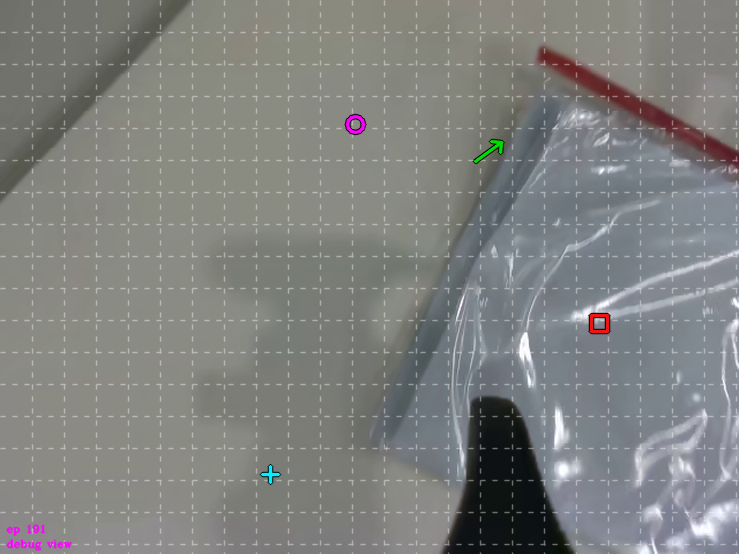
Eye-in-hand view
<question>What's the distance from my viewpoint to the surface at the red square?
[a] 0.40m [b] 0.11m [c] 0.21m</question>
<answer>[a]</answer>
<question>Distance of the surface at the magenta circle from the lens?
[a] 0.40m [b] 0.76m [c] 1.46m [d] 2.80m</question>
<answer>[a]</answer>
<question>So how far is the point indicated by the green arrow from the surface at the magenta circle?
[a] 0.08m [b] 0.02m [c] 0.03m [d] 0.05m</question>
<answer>[a]</answer>
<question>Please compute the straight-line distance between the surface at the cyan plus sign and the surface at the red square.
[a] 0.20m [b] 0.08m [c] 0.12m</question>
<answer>[a]</answer>
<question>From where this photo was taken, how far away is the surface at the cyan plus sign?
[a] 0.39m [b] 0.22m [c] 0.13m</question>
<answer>[a]</answer>
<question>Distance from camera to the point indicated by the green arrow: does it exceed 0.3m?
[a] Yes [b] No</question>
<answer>[a]</answer>
